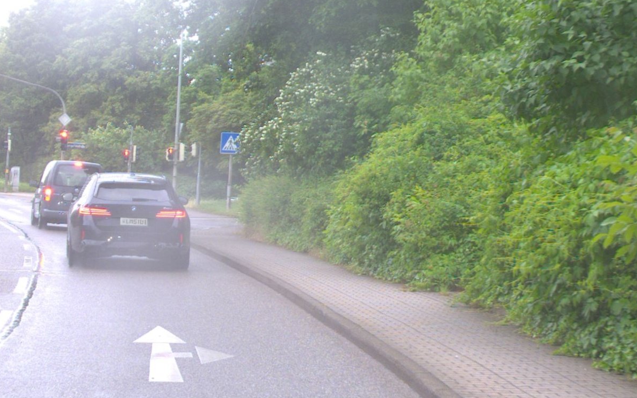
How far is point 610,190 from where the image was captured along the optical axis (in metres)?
14.4

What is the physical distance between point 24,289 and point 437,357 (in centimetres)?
936

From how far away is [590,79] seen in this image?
15662 mm

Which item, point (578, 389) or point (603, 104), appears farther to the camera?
point (603, 104)

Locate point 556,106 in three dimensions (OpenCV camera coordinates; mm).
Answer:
(2304, -886, 17663)

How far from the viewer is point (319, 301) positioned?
2091cm

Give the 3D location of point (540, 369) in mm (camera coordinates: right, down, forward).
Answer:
(1645, 1261, 13570)

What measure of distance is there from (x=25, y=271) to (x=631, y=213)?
46.7 ft

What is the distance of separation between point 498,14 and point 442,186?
16.1ft

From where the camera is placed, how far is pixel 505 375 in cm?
1315

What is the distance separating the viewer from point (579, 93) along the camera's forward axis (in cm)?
1625

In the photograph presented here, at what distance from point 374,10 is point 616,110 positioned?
2978 cm

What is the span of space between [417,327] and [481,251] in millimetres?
6615

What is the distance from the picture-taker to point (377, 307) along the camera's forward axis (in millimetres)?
19792

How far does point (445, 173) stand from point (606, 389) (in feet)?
42.1

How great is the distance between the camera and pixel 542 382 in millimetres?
12753

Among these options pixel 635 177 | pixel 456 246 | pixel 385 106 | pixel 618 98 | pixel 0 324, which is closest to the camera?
pixel 635 177

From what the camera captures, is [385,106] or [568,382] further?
[385,106]

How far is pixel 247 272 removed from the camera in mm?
27905

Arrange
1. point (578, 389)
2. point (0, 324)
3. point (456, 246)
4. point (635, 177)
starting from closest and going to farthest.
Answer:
1. point (578, 389)
2. point (635, 177)
3. point (0, 324)
4. point (456, 246)

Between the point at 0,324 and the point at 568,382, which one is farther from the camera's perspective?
the point at 0,324

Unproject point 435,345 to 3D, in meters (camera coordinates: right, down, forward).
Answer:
(0.98, 1.22, 15.39)

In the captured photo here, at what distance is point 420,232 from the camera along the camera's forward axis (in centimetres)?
2414
